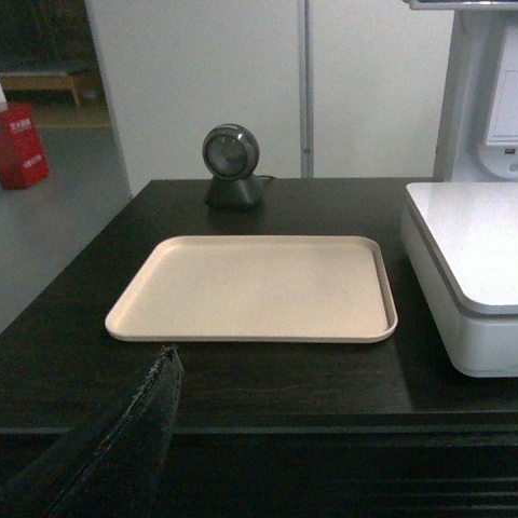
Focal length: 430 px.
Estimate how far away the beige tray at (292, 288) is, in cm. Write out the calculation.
Real size ≈ 30.5 cm
Endpoints: (128, 287), (390, 290)
Size in pixels = sqrt((390 - 128)^2 + (290 - 287)^2) = 262 px
Distance from the camera = focal length * real size / size in pixels = 430 * 30.5 / 262 = 50.1 cm
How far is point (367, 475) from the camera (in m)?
0.36
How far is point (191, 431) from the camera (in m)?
0.35
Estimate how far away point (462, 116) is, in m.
0.62
